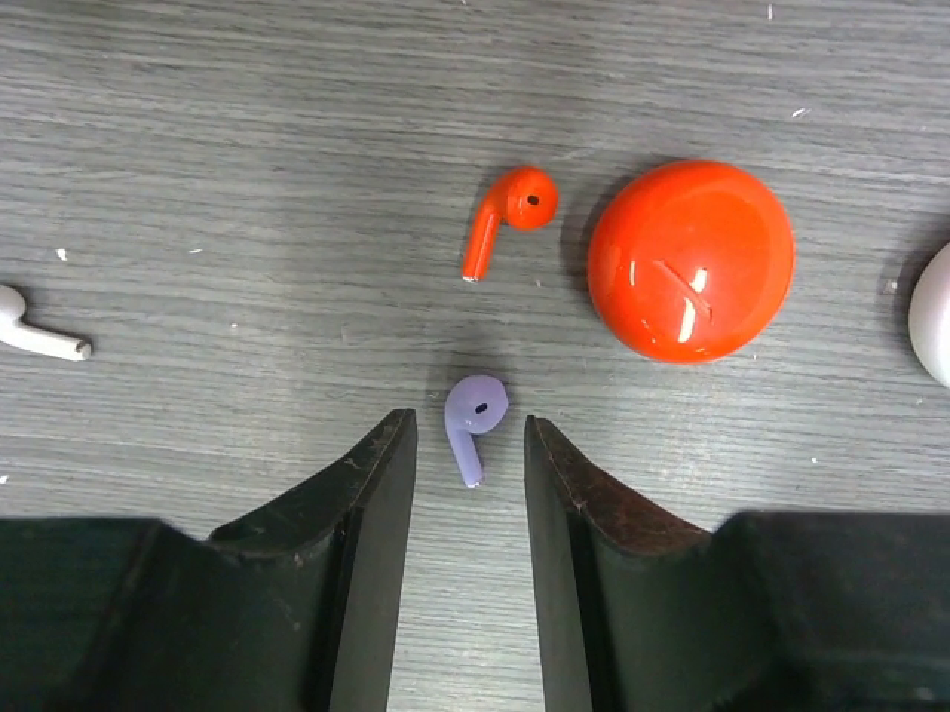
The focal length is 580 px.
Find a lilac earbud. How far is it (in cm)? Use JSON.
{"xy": [477, 404], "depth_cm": 15.3}
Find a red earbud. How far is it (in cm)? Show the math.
Pixel: (523, 199)
Edge pixels: (468, 248), (550, 178)
Size in the image = √((550 - 468)² + (248 - 178)²) = 108 px
Actual size ≈ 2.7 cm
Depth = focal length × actual size / size in the image = 580 × 2.7 / 108 = 14.5 cm
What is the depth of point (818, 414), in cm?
16.4
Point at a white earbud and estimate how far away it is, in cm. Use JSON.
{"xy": [18, 334], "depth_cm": 15.6}
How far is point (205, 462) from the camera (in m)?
0.17
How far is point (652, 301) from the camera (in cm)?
13.6
